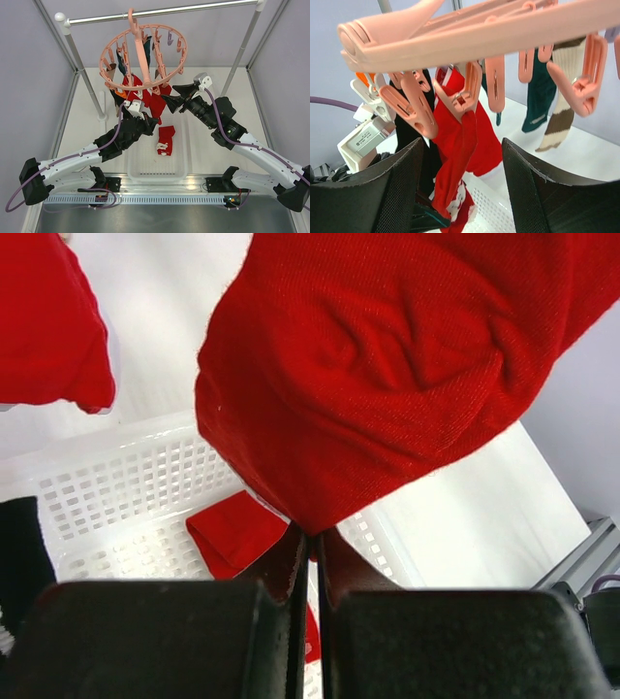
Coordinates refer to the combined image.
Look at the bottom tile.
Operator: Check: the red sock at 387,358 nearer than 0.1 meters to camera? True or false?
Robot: True.
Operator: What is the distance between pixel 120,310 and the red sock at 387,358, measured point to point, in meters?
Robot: Approx. 0.418 meters.
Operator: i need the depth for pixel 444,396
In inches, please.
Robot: Approx. 3.3 inches.
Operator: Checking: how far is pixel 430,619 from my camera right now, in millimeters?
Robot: Approx. 32 millimeters.
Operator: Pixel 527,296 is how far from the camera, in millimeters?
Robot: Approx. 77 millimeters.
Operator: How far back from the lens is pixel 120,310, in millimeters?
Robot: Approx. 406 millimeters.
